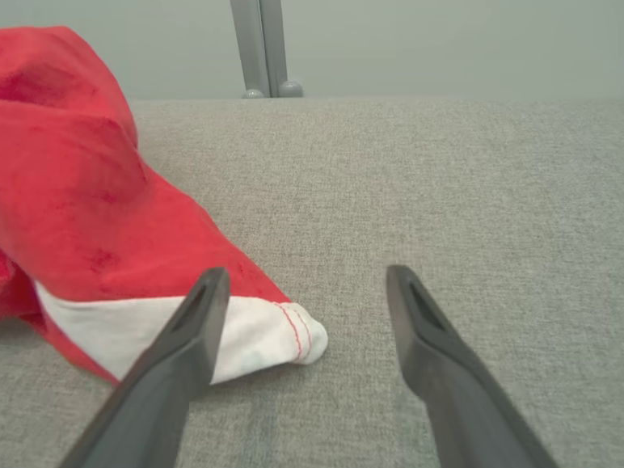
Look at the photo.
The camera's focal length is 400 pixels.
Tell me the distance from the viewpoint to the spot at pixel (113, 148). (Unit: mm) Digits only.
127
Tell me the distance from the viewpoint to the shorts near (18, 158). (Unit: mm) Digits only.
107
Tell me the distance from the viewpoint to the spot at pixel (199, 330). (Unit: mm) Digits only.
81
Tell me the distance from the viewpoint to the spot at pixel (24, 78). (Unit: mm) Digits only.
124
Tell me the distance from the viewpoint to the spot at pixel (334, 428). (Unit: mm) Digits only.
123
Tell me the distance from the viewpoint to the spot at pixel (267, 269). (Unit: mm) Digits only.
170
